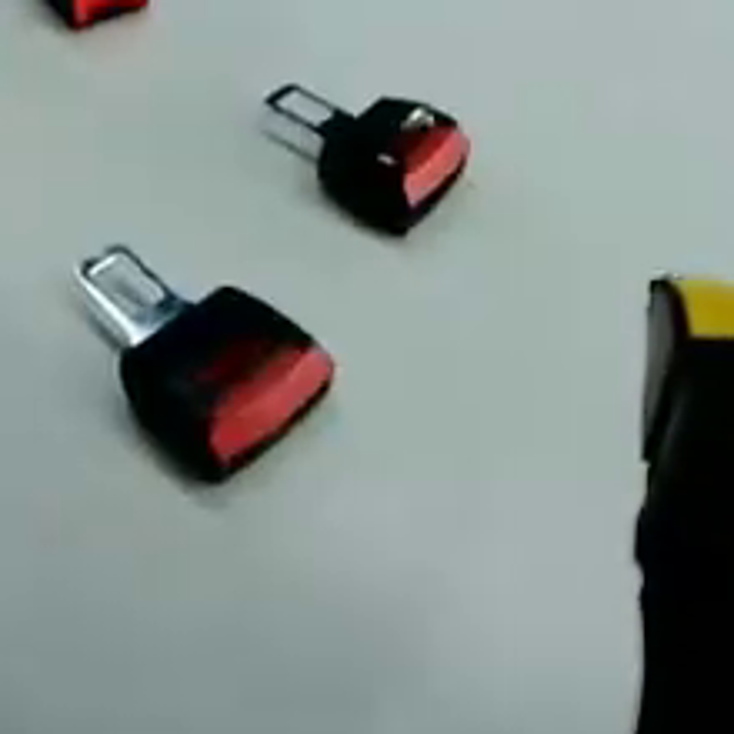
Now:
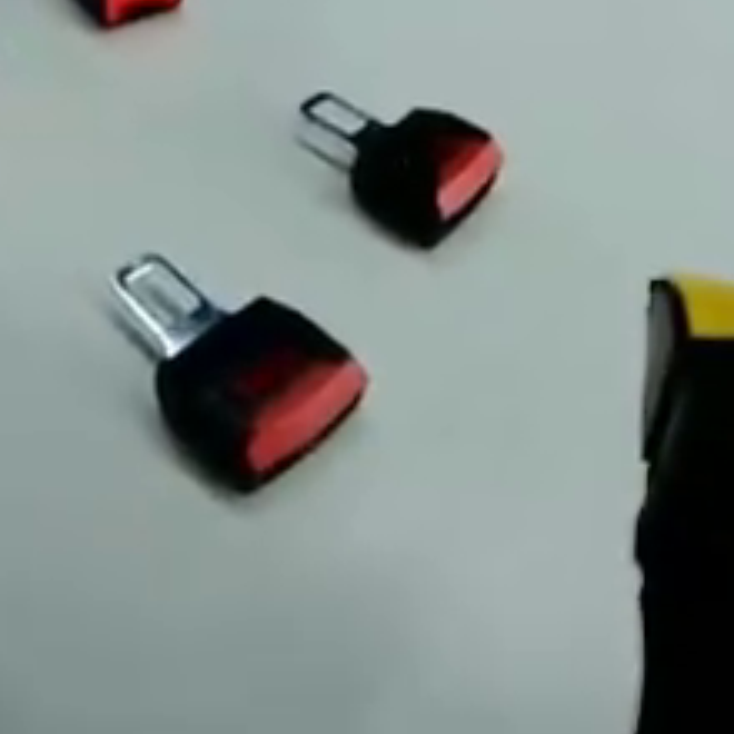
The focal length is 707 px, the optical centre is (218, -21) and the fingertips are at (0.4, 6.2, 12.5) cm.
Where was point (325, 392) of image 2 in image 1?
[291, 378]
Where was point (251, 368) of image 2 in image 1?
[216, 357]
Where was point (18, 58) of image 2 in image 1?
out of view
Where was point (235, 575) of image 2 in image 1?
[205, 568]
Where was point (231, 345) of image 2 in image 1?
[196, 334]
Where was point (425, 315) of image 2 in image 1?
[397, 302]
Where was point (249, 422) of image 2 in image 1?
[213, 410]
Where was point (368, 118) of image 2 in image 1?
[334, 109]
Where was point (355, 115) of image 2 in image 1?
[321, 106]
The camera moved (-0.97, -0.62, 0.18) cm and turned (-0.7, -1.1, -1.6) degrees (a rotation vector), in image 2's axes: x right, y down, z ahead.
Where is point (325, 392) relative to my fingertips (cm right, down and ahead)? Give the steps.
Same point in image 1: (291, 378)
Lens distortion: too large to triangulate
Estimated depth ≈ 16.9 cm
Right of the camera ≈ 2.9 cm
Down from the camera ≈ 11.4 cm
From the fingertips = (right, down, depth) - fingertips = (2.9, 11.4, 16.9) - (0.4, 6.2, 12.5) = (2.5, 5.2, 4.4) cm
Would closing now pinch that exact spot? no
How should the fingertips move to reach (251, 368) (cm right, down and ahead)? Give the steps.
Same point in image 1: (216, 357)
Lens distortion: too large to triangulate
Estimated depth ≈ 17.2 cm
Right of the camera ≈ 0.9 cm
Down from the camera ≈ 10.6 cm
From the fingertips = (right, down, depth) - fingertips = (0.9, 10.6, 17.2) - (0.4, 6.2, 12.5) = (0.5, 4.4, 4.7) cm
Would closing now pinch that exact spot? no
